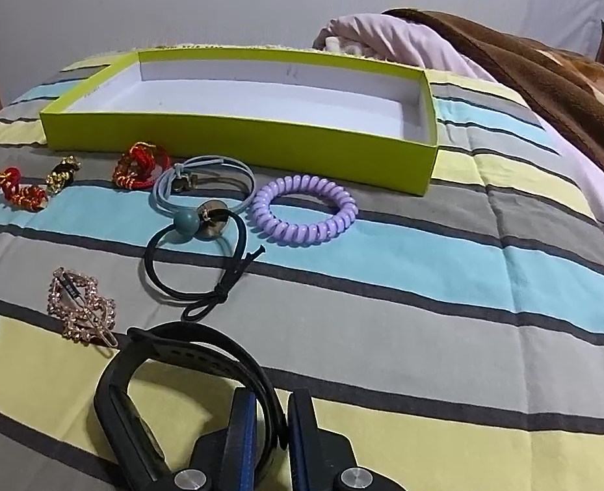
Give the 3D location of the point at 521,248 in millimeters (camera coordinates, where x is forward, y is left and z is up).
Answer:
(197, -120, 2)

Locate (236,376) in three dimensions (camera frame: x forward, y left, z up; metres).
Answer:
(0.126, 0.022, -0.043)

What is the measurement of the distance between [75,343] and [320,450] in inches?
4.57

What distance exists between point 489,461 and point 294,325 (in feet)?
0.304

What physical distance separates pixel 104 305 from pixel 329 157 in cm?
14.2

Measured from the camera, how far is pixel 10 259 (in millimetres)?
176

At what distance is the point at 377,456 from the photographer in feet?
0.388

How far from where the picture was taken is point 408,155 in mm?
211

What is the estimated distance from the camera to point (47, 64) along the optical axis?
1.049 meters

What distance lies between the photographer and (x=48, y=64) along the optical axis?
105.1 cm

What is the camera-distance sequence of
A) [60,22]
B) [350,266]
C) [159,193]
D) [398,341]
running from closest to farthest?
[398,341]
[350,266]
[159,193]
[60,22]

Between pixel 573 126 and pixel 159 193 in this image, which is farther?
pixel 573 126

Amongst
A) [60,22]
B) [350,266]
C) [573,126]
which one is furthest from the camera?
[60,22]

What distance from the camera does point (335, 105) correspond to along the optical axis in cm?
31.1

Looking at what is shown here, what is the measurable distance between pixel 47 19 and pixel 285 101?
119.6 centimetres

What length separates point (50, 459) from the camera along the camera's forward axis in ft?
0.343

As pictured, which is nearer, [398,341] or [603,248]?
[398,341]

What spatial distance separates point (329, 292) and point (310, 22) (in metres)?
1.349

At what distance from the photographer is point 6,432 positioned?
108mm

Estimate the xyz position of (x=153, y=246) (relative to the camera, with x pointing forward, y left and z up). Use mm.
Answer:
(175, 68, 1)

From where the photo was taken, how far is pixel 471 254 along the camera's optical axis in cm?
19.2

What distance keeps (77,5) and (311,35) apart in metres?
0.796

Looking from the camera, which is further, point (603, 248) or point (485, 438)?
point (603, 248)
